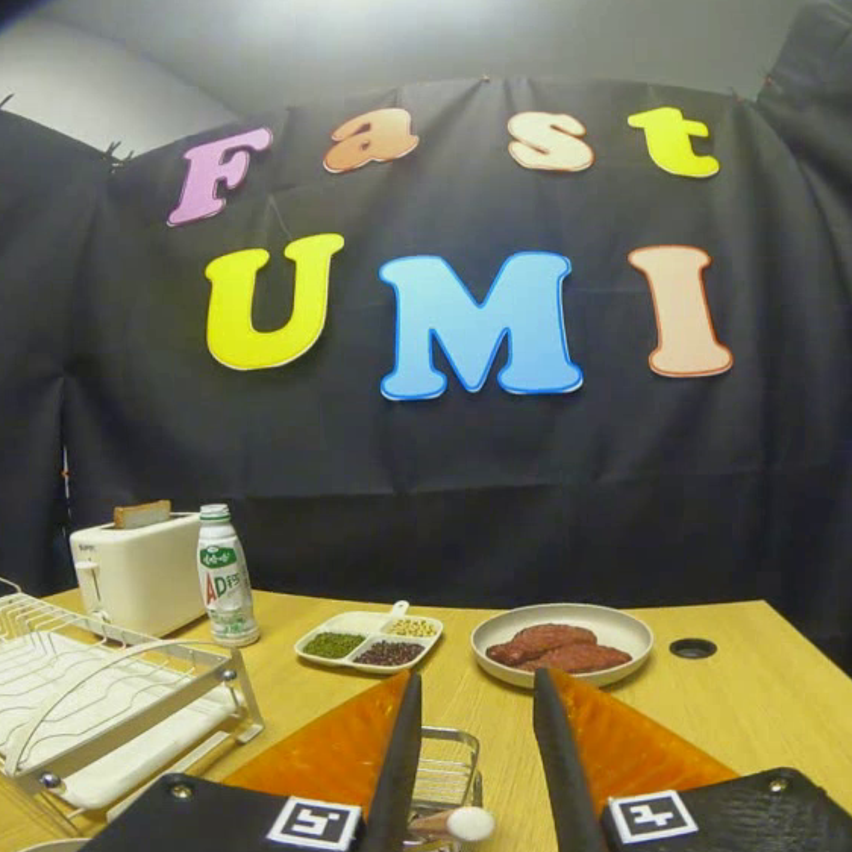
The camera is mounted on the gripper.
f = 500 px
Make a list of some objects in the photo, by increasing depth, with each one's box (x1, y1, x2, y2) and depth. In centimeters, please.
- brown meat patty: [520, 643, 631, 675]; 48.2 cm
- white toaster: [70, 512, 205, 637]; 49.9 cm
- white bottle: [197, 503, 261, 647]; 52.4 cm
- brown meat patty: [487, 623, 597, 666]; 53.1 cm
- white round plate: [471, 603, 653, 690]; 56.7 cm
- yellow letter: [628, 106, 719, 179]; 78.8 cm
- yellow letter: [508, 111, 594, 171]; 80.8 cm
- pink letter: [628, 246, 732, 377]; 81.1 cm
- yellow letter: [323, 108, 418, 174]; 81.9 cm
- blue letter: [379, 252, 582, 400]; 82.8 cm
- pink letter: [168, 127, 273, 226]; 83.3 cm
- yellow letter: [206, 233, 344, 370]; 85.0 cm

